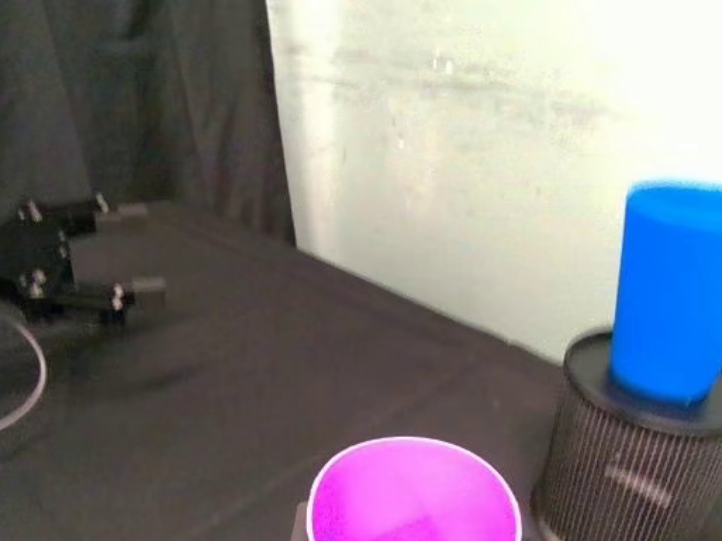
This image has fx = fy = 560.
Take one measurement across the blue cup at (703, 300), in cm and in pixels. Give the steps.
Physical size ~ 9.7 cm
Opposite edges: (693, 402), (715, 186)
Size in pixels = sqrt((715 - 693)**2 + (402 - 186)**2) = 217 px
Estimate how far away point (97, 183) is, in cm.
78.2
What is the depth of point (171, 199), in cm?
90.2
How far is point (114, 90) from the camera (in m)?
0.769
